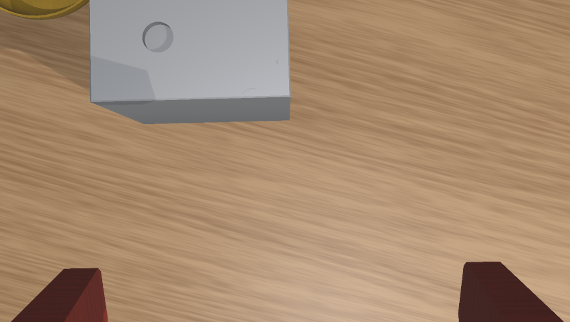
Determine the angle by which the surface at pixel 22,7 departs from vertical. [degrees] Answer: 41
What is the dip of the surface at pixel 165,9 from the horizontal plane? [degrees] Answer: 0
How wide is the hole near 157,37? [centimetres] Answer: 1
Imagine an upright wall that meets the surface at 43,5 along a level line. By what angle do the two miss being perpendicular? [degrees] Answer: 2
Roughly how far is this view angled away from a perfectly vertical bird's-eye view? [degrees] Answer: 2
